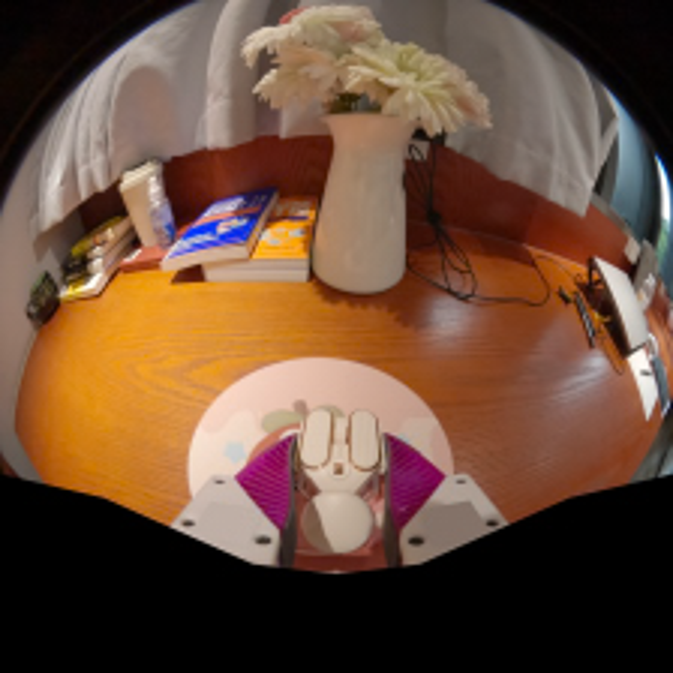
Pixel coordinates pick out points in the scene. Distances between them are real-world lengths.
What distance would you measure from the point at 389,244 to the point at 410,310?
3.35 inches

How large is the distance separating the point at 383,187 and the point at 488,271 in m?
0.26

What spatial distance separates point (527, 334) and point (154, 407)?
47.2 cm

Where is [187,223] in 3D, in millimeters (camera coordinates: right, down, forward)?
(-292, -219, 419)

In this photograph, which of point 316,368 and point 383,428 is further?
point 316,368

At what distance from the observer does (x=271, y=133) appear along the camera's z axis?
32.6cm

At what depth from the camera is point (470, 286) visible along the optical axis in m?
0.36

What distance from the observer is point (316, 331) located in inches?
11.42

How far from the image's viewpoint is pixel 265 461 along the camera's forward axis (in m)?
0.11

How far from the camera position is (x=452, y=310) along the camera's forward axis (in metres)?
0.32

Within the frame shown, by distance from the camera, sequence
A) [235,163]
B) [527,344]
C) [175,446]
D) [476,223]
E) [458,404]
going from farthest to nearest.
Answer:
[476,223], [235,163], [527,344], [458,404], [175,446]

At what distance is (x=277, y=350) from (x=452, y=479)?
0.22 m

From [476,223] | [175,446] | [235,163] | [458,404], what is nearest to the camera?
[175,446]

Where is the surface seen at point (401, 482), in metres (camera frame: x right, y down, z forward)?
(0.027, 0.061, 0.095)

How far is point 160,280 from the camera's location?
0.35 metres

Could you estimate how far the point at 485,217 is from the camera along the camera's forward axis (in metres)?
0.45

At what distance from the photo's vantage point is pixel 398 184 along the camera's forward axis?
0.815ft

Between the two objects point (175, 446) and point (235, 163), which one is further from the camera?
point (235, 163)

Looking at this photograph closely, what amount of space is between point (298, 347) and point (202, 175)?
412 mm

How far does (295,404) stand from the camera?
0.754 ft

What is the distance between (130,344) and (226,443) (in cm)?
20.7

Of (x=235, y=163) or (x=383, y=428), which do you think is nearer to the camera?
(x=383, y=428)

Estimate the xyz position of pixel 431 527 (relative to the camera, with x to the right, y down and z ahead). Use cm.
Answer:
(3.1, 6.3, 6.4)
